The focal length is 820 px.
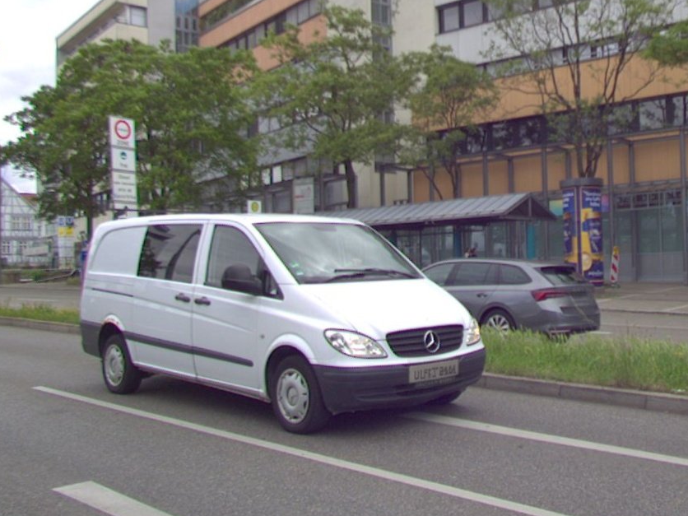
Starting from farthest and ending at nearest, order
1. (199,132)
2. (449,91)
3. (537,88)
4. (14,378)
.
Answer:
(199,132)
(449,91)
(537,88)
(14,378)

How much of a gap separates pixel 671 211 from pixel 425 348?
100ft

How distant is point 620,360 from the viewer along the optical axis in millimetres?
8569

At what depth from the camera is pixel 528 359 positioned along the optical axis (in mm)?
9089

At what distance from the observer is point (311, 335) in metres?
7.36

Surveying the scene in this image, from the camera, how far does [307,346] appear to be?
7426mm

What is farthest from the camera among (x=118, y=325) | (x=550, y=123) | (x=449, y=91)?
(x=449, y=91)

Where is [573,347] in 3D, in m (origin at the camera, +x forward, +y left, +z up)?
(9.42, -2.71, -1.04)

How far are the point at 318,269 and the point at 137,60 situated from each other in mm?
36518

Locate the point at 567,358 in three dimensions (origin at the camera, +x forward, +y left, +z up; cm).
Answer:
(892, -249, -109)

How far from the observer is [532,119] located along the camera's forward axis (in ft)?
133

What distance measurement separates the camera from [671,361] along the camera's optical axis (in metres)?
8.08

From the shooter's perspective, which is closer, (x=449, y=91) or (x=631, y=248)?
(x=631, y=248)

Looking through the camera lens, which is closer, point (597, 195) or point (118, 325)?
point (118, 325)

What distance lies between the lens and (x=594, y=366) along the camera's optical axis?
830 centimetres

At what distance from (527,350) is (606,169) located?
29917 millimetres

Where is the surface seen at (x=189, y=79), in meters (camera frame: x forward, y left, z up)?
(44.61, 7.82, 9.06)

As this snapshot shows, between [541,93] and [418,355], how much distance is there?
3434 cm

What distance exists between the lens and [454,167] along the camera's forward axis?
36.9 meters

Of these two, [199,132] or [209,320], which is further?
[199,132]

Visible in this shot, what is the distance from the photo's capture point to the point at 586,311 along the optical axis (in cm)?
1136

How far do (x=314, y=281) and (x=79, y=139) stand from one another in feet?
120

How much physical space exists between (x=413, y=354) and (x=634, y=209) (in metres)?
28.7
